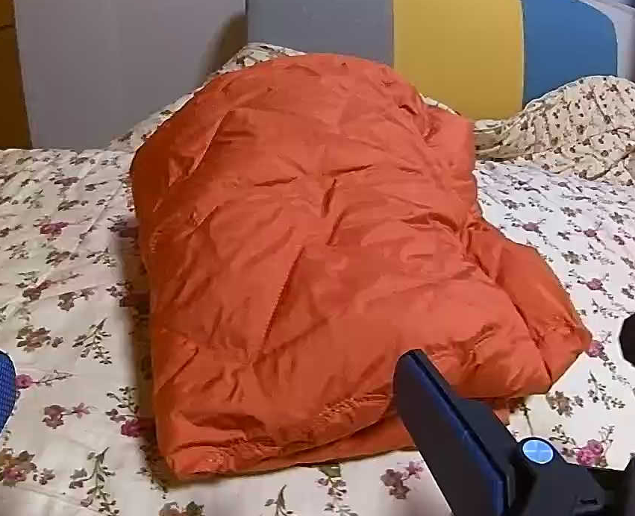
| camera-to-pixel <102, 301> distance (inches) | 13.2 |
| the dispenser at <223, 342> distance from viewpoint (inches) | Not in view. |
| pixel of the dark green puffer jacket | Dark green puffer jacket not found. |
| the folded jacket at <324, 250> range from camera (inches) | 9.4 |
| further back: pixel <555, 27> or pixel <518, 356> | pixel <555, 27> |
